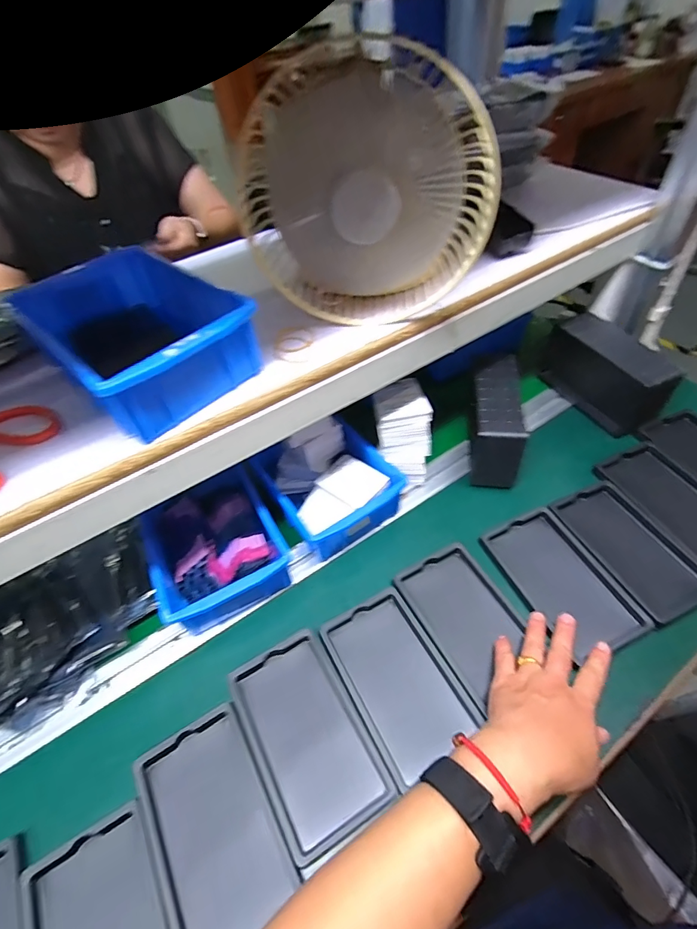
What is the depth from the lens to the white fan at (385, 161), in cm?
36.4
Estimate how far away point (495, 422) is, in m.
0.543
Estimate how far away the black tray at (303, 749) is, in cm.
39.2
